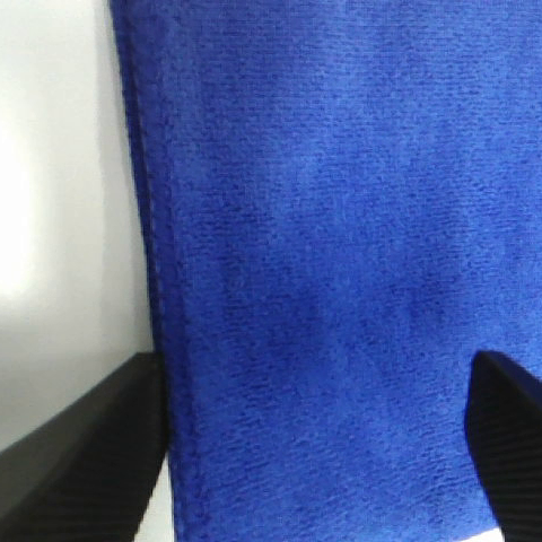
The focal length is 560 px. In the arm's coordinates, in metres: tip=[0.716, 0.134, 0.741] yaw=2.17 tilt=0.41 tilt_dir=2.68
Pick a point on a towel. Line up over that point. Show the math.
Towel: pixel (386, 226)
Spot straight below the gripper: (297, 373)
Gap right in the picture: about 0.023 m
Gap up in the picture: about 0.034 m
Picture right, in the arm's axes = (cos(yaw), sin(yaw)) = (cos(2.17), sin(2.17)) = (-0.564, 0.826)
Picture up, in the arm's axes = (-sin(yaw), cos(yaw)) = (-0.826, -0.564)
Move = gap right * picture right + gap up * picture up = 0.023 * (-0.564, 0.826) + 0.034 * (-0.826, -0.564) = (-0.041, 0.000) m
New position = tip + move = (0.716, 0.134) + (-0.041, 0.000) = (0.675, 0.134) m
Length of the move = sqrt((-0.041)^2 + 0.000^2) = 0.041 m
Lined up to begin with (within 0.02 m)? 0.041 >= 0.02, so no
